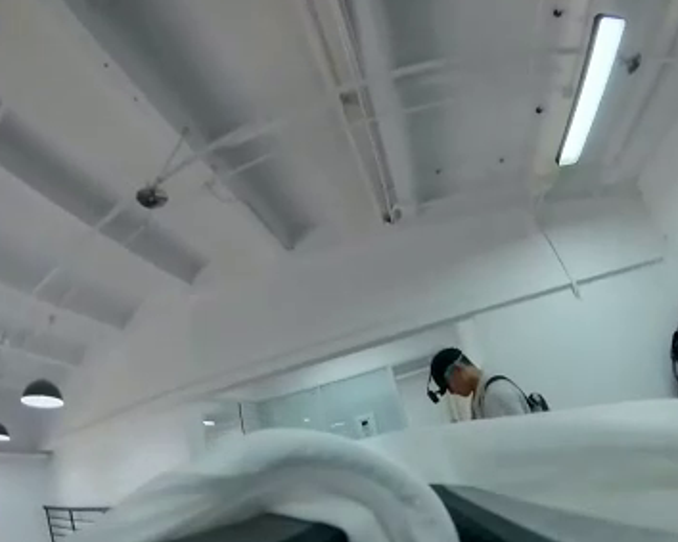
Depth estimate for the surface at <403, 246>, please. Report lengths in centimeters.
300.2cm
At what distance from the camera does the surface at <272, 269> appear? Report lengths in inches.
136.0in
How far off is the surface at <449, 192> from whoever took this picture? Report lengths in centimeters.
300.0cm
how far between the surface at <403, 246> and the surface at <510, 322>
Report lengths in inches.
52.5in
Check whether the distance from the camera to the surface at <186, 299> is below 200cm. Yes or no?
no
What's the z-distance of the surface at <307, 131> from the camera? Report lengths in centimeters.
240.4cm
